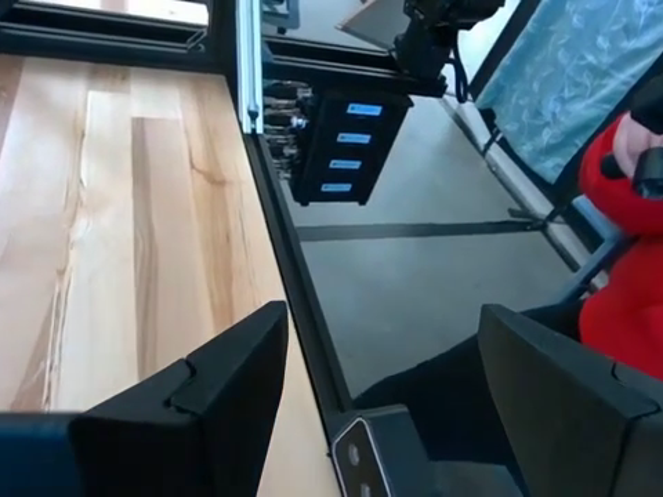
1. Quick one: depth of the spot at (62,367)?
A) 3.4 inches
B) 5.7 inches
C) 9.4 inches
C
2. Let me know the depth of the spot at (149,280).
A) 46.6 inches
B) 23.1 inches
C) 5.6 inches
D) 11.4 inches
D
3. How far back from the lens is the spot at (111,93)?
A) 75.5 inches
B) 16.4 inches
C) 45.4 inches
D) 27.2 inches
B
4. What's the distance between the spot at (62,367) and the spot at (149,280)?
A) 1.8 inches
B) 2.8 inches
B
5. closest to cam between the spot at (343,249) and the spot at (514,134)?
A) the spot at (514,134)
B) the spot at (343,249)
B
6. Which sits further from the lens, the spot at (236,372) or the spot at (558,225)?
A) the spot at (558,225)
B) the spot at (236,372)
A
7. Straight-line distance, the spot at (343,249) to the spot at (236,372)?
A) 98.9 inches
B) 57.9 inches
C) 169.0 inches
B
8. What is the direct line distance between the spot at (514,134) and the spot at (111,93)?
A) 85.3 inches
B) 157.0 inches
A
